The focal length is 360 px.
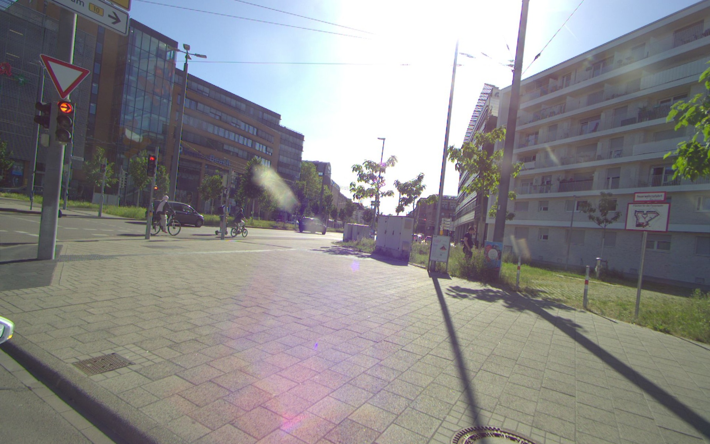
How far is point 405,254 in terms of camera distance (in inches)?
651

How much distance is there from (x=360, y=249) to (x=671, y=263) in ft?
88.0

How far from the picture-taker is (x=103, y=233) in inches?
591

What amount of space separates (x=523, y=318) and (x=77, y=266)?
8.67 metres

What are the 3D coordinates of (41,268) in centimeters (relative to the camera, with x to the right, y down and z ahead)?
(-592, 66, 685)

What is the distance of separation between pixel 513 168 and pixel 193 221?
20343 millimetres

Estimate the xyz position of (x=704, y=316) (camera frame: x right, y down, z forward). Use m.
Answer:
(6.47, 1.52, 6.78)

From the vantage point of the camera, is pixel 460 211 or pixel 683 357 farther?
pixel 460 211

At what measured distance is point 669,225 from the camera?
737 cm

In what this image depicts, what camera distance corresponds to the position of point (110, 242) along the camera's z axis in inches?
468

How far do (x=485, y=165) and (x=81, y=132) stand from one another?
60.6 m

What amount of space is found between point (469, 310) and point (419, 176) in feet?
83.7

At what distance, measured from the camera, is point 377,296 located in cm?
730

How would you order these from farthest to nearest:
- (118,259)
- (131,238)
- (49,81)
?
1. (131,238)
2. (118,259)
3. (49,81)

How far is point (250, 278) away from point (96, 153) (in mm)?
67433

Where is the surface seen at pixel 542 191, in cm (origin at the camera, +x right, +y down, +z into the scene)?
(2077, -431, 4081)

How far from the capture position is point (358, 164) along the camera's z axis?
2410 centimetres

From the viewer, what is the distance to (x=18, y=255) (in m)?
7.95

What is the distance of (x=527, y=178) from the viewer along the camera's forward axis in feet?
145

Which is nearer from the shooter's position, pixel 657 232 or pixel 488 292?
pixel 657 232

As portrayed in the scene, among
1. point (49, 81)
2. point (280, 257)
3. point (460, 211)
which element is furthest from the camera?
point (460, 211)

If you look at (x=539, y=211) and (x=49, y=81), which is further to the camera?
(x=539, y=211)

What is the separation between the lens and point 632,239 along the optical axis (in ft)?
106
